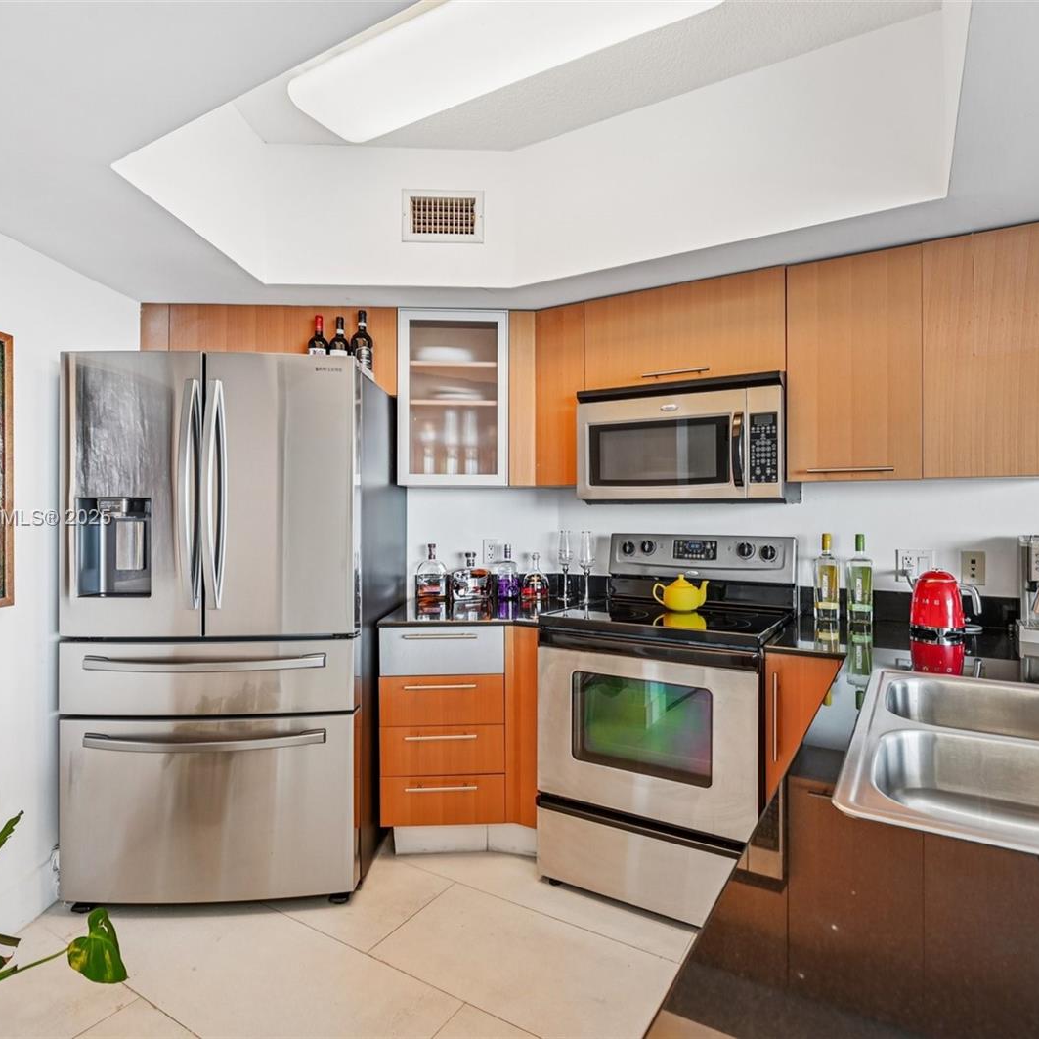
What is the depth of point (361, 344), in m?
2.240
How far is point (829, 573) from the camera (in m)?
2.153
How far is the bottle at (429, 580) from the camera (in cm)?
276.2
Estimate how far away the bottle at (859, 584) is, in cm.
214.0
